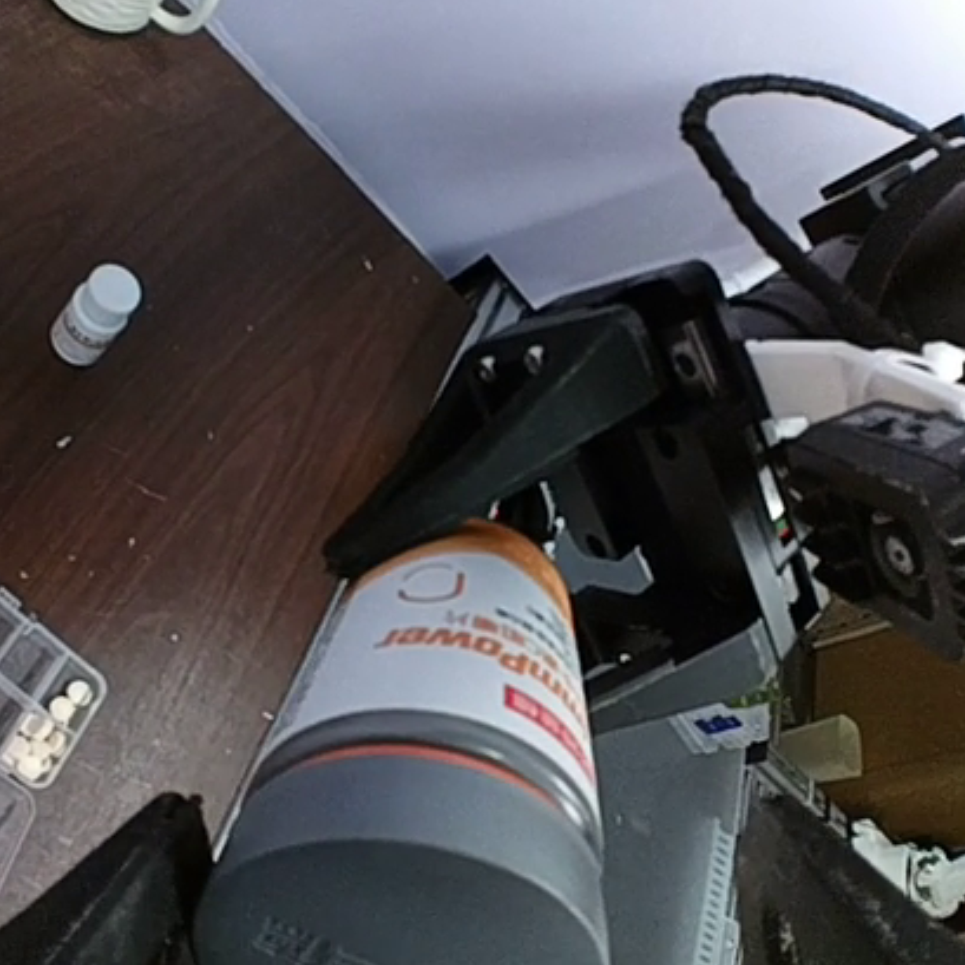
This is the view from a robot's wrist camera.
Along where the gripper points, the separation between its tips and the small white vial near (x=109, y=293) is 30 cm.
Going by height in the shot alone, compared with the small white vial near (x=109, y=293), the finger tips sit lower.
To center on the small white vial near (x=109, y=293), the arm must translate left.
